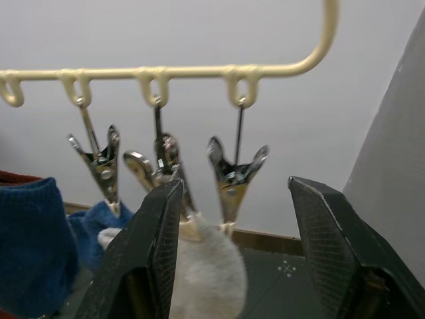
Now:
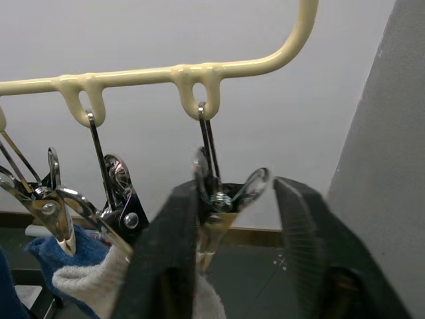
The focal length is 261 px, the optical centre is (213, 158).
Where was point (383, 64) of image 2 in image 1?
[402, 78]
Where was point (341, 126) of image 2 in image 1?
[356, 137]
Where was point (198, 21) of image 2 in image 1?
[222, 26]
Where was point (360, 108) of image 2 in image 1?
[376, 121]
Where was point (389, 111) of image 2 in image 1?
[405, 126]
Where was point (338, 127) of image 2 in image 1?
[352, 138]
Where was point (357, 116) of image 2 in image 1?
[373, 129]
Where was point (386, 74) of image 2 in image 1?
[405, 88]
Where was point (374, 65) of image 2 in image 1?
[393, 79]
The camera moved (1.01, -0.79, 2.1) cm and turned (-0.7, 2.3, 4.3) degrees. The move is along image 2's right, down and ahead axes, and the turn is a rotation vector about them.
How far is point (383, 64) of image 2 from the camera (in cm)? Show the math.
Match in image 1: (402, 78)
Lens distortion: small
Corrected for the turn = (402, 78) rotated by (0.7, -2.3, -4.3) degrees = (381, 63)
Shift in x = 381 − 383 = -2 px, too small to triangulate
Estimated depth ≈ 68.7 cm
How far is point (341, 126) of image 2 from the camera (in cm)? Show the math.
Match in image 1: (356, 137)
Lens distortion: small
Corrected for the turn = (356, 137) rotated by (0.7, -2.3, -4.3) degrees = (341, 124)
Shift in y = 124 − 126 = -2 px, too small to triangulate
Estimated depth ≈ 82.1 cm
